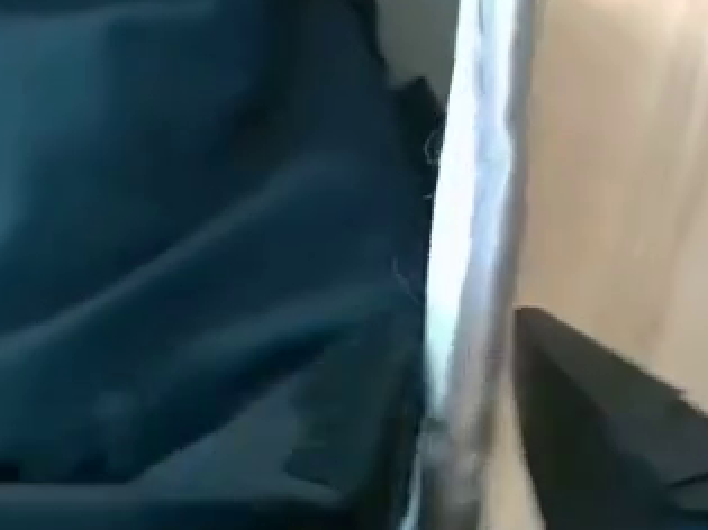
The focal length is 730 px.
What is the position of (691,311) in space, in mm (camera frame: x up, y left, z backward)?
(-16, -117, -247)

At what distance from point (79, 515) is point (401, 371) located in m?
0.05

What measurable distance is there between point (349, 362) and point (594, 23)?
22.5 centimetres

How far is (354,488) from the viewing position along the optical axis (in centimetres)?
6.0

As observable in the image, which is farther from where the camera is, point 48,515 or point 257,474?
point 257,474

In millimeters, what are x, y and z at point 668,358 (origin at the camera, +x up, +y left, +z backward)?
(-33, -110, -250)

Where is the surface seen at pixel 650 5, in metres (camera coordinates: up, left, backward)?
(0.096, -0.109, -0.256)

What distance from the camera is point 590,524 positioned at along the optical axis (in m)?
0.08

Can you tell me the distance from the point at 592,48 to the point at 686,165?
0.183 ft

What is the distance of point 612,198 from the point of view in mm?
258

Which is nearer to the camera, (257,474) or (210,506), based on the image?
(210,506)

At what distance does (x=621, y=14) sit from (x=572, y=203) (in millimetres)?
73

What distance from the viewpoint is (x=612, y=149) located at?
0.26m

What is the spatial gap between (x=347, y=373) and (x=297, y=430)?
0.54 inches

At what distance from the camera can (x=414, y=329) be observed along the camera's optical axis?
0.313 feet

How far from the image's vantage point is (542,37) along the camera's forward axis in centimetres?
27.0

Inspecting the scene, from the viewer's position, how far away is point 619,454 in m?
0.07

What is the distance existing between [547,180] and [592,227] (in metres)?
0.02

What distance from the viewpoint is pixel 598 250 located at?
0.26m

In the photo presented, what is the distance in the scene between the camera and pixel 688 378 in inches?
9.73
